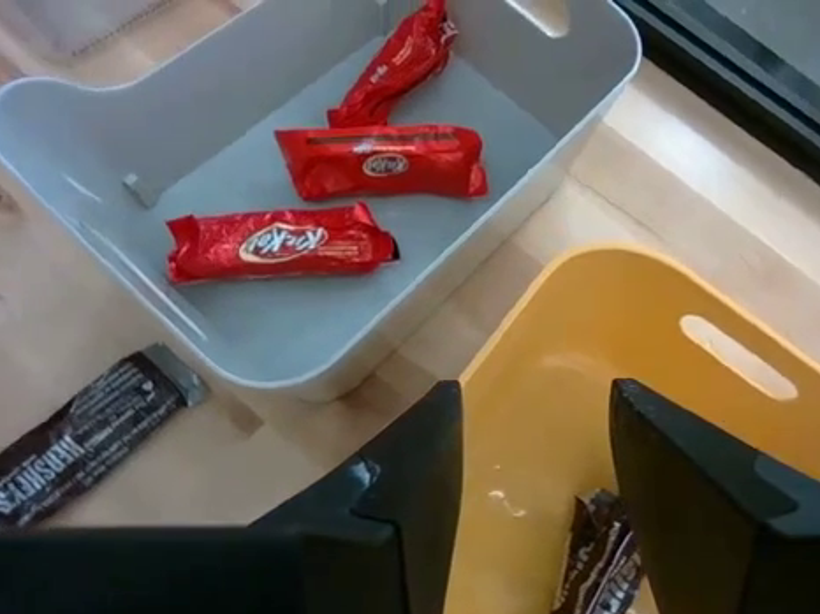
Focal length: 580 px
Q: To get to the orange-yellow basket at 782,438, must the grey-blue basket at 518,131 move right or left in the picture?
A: right
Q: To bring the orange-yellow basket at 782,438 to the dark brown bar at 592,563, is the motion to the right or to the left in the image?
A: left
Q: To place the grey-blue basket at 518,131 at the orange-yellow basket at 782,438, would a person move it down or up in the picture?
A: down
